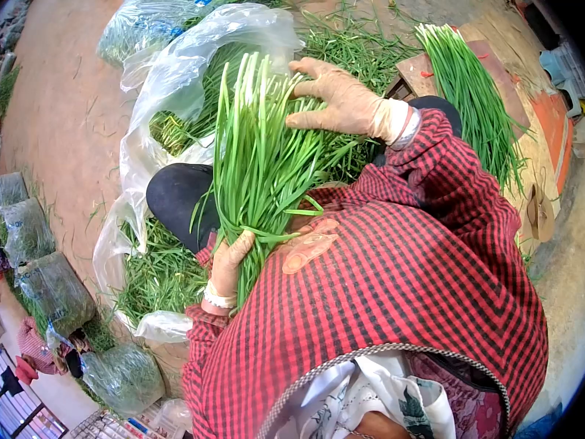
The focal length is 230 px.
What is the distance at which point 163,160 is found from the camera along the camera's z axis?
2.023 feet

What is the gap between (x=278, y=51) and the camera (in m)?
0.479

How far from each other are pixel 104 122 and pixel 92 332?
1601mm

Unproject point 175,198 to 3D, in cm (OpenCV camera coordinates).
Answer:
(-21.3, -3.9, 36.9)

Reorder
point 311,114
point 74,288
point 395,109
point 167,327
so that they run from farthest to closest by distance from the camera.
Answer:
point 74,288, point 167,327, point 311,114, point 395,109

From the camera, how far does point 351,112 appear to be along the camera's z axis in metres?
0.229

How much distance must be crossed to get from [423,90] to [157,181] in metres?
0.608

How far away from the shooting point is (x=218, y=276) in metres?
0.294

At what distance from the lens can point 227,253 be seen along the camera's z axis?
0.286m

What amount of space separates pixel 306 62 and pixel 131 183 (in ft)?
1.536

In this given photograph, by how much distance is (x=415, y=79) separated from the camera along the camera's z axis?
0.381 m

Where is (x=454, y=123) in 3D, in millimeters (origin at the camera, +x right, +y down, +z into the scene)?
(282, -163, 284)

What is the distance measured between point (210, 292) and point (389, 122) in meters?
0.331

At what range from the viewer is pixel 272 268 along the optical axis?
10.84 inches

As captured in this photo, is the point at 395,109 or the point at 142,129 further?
the point at 142,129

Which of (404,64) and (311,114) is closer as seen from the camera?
(311,114)

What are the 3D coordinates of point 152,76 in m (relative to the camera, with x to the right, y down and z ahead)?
(-0.339, -0.363, 0.394)

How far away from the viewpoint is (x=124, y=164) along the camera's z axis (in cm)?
39.8

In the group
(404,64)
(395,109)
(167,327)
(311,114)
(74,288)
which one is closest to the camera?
(395,109)

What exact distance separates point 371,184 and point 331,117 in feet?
0.691

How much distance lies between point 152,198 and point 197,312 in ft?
0.772

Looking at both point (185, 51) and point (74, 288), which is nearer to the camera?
point (185, 51)

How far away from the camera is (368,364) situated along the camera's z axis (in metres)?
0.124
